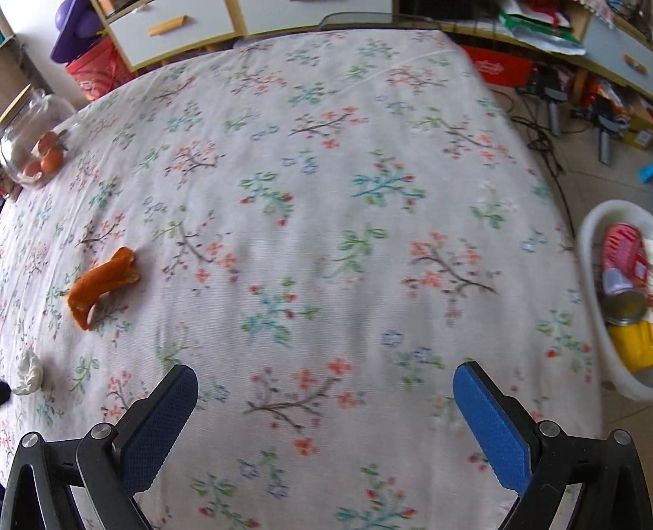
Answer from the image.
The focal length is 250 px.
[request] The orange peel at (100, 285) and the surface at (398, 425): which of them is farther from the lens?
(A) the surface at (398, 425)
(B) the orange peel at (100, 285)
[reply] (B)
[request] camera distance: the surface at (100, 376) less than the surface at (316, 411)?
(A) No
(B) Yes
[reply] (A)
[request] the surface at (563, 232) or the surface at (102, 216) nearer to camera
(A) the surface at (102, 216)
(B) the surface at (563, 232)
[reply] (B)
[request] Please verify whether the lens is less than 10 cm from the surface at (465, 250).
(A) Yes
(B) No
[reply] (B)
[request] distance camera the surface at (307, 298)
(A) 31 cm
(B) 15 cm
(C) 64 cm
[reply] (B)
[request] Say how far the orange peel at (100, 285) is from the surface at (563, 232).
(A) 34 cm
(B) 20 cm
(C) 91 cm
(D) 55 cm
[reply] (A)
